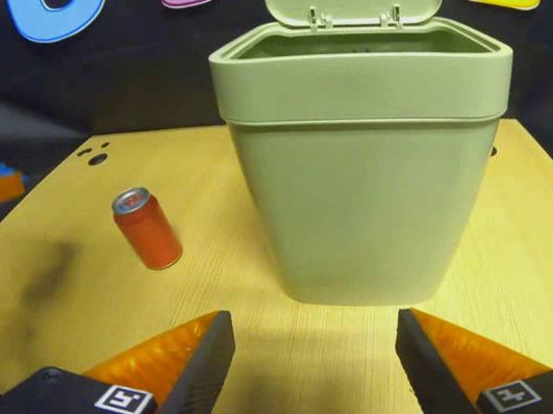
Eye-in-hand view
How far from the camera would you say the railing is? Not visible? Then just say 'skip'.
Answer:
skip
The spot at (307,113) is it farther from camera than the spot at (182,14)? Write 1 for yes and 0 for no.
Answer:
0
Give the pixel coordinates of the pop can. Not visible? Then just say 'skip'.
Answer:
(147,228)
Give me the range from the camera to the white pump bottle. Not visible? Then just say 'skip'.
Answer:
skip
